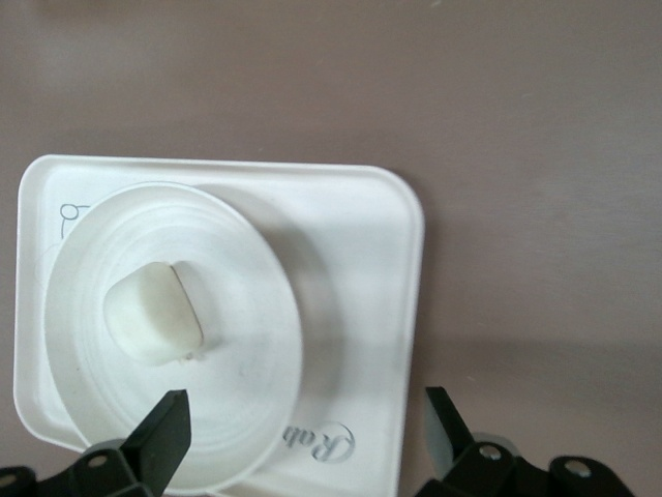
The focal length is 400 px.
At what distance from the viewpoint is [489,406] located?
0.222m

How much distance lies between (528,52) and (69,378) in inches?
14.42

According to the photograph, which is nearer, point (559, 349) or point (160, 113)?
point (559, 349)

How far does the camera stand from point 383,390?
23.7cm

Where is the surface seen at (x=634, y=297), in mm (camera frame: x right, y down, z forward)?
(152, 24, 200)

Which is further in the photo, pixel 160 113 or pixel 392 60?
pixel 160 113

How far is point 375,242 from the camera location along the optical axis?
0.234 metres

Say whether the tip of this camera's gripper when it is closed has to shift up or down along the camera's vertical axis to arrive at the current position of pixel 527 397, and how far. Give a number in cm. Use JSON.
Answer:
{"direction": "down", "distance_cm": 2.0}

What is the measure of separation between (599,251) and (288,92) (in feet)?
0.650

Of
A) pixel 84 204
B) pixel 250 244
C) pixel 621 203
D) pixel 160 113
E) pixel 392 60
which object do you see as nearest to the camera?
pixel 621 203

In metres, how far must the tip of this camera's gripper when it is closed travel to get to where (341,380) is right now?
0.085

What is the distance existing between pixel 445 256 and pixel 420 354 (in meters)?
0.059

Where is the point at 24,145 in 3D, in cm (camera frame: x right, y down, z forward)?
(-25.0, -8.4, 32.0)

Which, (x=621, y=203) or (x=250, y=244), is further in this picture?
(x=250, y=244)

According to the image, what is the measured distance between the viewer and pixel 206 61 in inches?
10.51

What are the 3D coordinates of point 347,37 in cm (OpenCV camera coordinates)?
(0.8, -12.7, 23.8)

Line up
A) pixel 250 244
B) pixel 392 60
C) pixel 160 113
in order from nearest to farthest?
1. pixel 392 60
2. pixel 250 244
3. pixel 160 113

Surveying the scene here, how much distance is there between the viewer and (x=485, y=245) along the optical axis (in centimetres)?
22.0

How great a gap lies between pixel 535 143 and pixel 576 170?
25 millimetres

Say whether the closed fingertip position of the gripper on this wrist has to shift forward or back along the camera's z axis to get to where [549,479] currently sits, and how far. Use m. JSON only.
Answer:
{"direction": "back", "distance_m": 0.066}

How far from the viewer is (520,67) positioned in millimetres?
211

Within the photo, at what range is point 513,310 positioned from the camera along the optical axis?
8.53 inches

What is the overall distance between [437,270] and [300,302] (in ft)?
0.280

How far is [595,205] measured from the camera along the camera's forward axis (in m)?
0.203

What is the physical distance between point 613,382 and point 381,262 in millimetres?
135

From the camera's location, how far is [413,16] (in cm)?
22.6

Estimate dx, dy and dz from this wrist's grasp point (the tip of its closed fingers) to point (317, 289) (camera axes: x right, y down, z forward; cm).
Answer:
(0.1, -3.6, 8.3)
